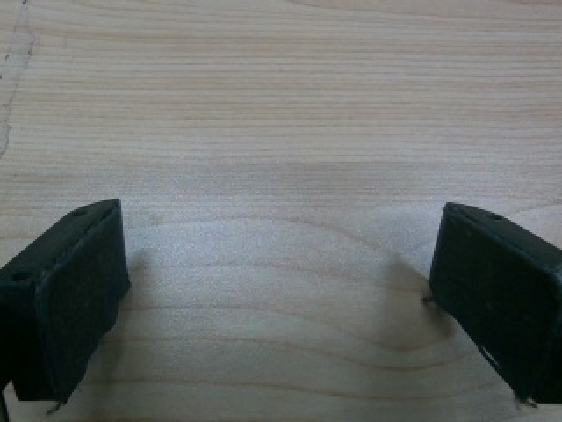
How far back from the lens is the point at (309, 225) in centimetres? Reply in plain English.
About 11.4 cm.

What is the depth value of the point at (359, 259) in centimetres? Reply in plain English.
I'd say 11.1 cm.

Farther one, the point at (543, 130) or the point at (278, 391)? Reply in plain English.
The point at (543, 130), it's more distant.

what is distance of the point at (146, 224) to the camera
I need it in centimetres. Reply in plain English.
About 11.0 cm.

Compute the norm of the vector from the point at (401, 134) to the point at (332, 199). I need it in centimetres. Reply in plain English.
About 3.4 cm apart.

